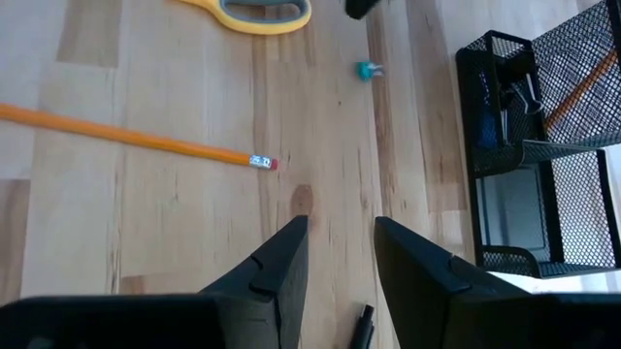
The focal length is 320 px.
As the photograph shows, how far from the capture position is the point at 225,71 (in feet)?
0.71

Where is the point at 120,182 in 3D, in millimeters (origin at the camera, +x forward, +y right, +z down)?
(183, -115, 4)

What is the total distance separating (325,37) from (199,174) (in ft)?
0.48

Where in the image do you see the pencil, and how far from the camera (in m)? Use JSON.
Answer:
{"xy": [137, 138], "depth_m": 0.188}

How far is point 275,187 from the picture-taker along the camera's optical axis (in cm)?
21.6

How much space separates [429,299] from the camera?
0.223ft

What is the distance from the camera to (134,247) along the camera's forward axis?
0.18 metres

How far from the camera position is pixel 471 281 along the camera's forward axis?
63 millimetres

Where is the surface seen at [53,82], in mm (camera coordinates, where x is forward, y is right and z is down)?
(179, -151, -53)

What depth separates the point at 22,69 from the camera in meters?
0.17

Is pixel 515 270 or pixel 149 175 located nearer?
pixel 149 175

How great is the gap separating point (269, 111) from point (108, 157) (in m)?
0.10

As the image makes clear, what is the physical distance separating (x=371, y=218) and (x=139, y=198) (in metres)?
0.16

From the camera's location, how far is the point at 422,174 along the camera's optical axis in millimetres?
264

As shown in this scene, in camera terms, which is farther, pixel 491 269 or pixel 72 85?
pixel 491 269

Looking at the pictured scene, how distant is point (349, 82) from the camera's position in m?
0.25

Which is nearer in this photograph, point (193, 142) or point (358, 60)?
point (193, 142)

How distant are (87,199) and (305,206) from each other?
0.13 metres
